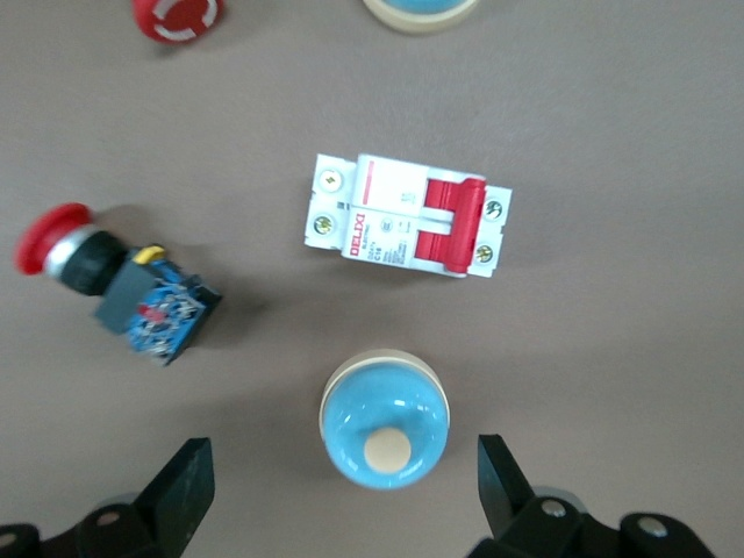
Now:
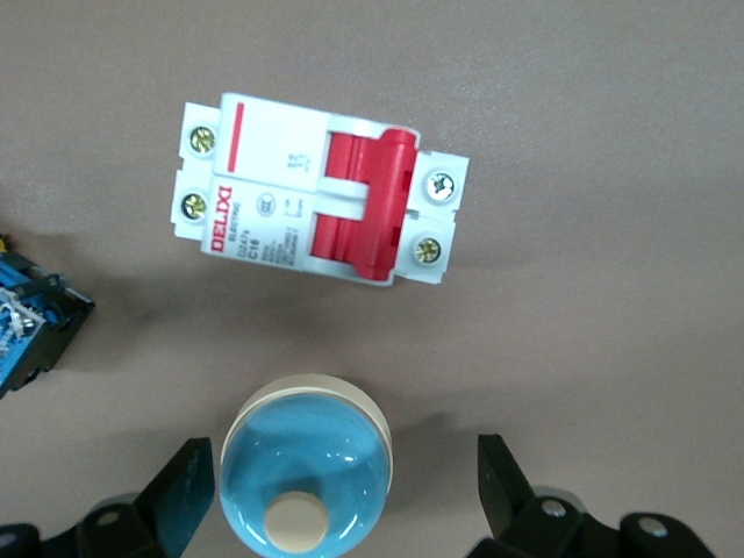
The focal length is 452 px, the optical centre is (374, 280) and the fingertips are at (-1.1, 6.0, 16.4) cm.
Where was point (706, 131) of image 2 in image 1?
[684, 161]
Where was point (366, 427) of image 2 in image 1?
[431, 385]
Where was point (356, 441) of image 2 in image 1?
[426, 395]
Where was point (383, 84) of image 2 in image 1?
[440, 131]
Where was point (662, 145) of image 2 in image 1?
[651, 172]
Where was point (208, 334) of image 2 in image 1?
[309, 318]
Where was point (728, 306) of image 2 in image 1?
[705, 294]
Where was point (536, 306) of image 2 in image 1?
[556, 295]
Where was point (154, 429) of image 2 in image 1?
[264, 391]
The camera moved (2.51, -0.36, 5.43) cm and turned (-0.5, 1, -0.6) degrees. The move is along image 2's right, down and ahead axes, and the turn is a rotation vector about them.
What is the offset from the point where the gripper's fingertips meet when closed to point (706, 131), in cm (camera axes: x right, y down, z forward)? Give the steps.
Match in image 1: (684, 161)
Lens distortion: small
Corrected for the turn = (684, 161) rotated by (0.5, -1, 0.6) degrees = (674, 161)
Shift in x = 674 − 706 = -32 px
Pixels from centre = 674 − 374 = 300 px
Depth = (focal length × move right − pixels from centre × move ahead) ÷ shift = (452 × 2.51 − 300 × 5.43) ÷ (-32) = (1134.52 − 1629) ÷ (-32) = -494.48 ÷ (-32) = 15.5 cm
Right of the camera ≈ 11.5 cm
Down from the camera ≈ -5.2 cm
From the fingertips = (right, down, depth) − fingertips = (11.5, -5.2, 15.5) − (-1.1, 6.0, 16.4) = (12.6, -11.2, -0.9) cm
Between the fingers? no
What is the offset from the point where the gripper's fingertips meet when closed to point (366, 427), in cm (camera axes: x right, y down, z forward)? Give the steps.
Match in image 1: (431, 385)
Lens distortion: small
Corrected for the turn = (431, 385) rotated by (0.5, -1, 0.6) degrees = (422, 381)
Shift in x = 422 − 366 = 56 px
Pixels from centre = 422 − 374 = 48 px
Depth = (focal length × move right − pixels from centre × move ahead) ÷ shift = (452 × 2.51 − 48 × 5.43) ÷ 56 = (1134.52 − 260.64) ÷ 56 = 873.88 ÷ 56 = 15.6 cm
Right of the camera = (x − centre x) × depth ÷ focal length = (366 − 374) × 15.6 ÷ 452 = -0.3 cm
Down from the camera = (y − centre y) × depth ÷ focal length = (427 − 280) × 15.6 ÷ 452 = 5.1 cm
From the fingertips = (right, down, depth) − fingertips = (-0.3, 5.1, 15.6) − (-1.1, 6.0, 16.4) = (0.8, -0.9, -0.8) cm
Between the fingers? maybe
